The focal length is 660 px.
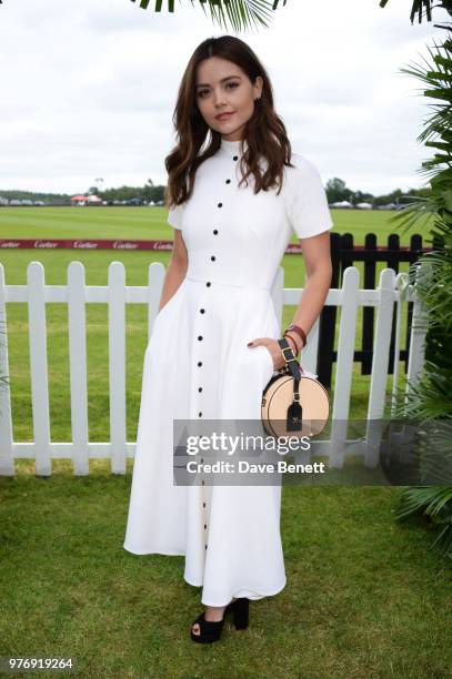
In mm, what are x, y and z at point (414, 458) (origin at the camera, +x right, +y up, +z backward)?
(1072, -678, -3748)

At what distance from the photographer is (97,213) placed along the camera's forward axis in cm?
5269

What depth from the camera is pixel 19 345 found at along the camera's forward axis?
8.15 meters

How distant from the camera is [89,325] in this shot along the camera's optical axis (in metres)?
9.34

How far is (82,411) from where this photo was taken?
412cm

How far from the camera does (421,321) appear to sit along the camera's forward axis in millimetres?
3916

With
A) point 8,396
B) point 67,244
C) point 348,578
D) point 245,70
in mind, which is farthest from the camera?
point 67,244

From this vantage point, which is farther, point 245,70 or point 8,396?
point 8,396

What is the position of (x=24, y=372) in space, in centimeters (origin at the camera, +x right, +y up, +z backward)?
(-211, -34, -694)

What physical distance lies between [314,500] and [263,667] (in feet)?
5.05

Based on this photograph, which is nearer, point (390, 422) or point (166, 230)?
point (390, 422)

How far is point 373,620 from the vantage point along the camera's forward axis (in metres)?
2.77

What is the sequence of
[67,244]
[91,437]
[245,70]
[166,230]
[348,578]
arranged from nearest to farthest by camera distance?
[245,70]
[348,578]
[91,437]
[67,244]
[166,230]

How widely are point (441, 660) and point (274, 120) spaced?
213 centimetres

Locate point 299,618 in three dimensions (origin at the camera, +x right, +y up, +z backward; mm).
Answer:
(307, -1171, -2768)

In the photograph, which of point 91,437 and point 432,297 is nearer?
point 432,297

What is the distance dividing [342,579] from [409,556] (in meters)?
0.44

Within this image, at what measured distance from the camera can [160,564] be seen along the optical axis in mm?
3172

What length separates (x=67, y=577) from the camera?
304 centimetres

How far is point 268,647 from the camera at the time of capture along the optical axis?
8.43 feet

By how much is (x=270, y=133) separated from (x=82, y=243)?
26.6m

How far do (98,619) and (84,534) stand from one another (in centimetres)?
76

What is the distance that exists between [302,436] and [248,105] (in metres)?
1.18
